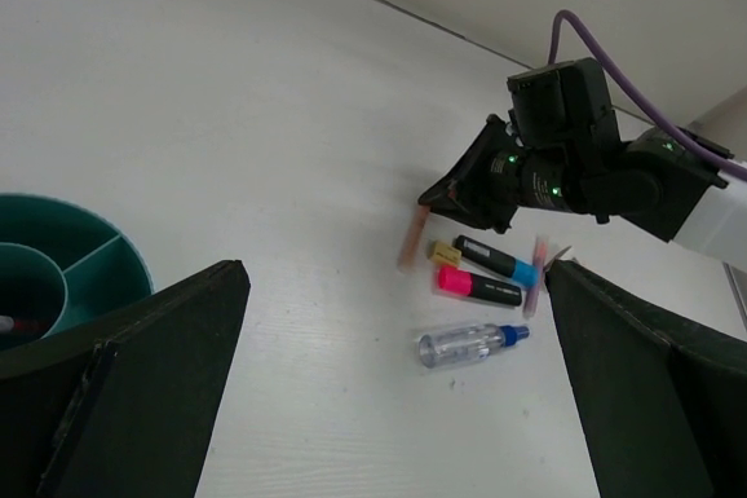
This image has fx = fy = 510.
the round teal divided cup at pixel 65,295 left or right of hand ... Left.
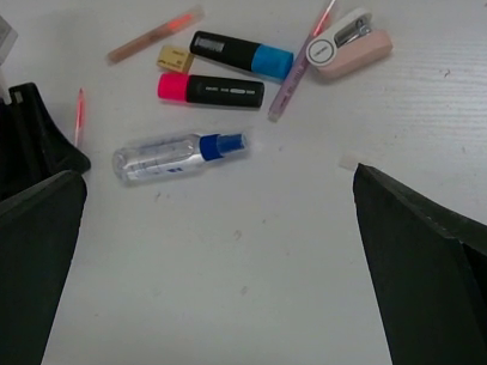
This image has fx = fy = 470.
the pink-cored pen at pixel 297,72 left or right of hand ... Right.
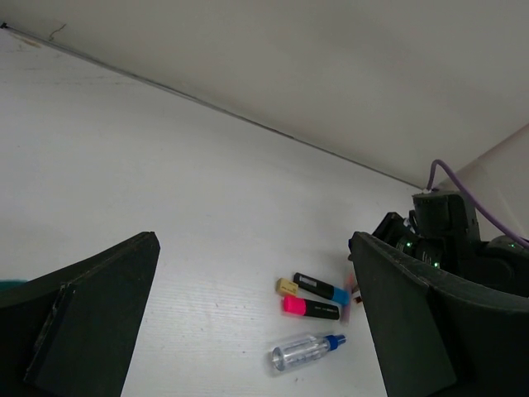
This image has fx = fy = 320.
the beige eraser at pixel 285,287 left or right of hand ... Right.
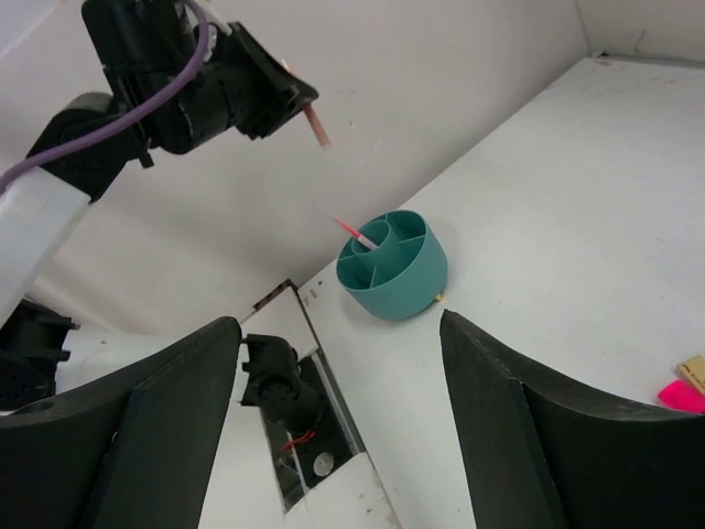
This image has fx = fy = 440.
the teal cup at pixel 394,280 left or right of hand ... Right.
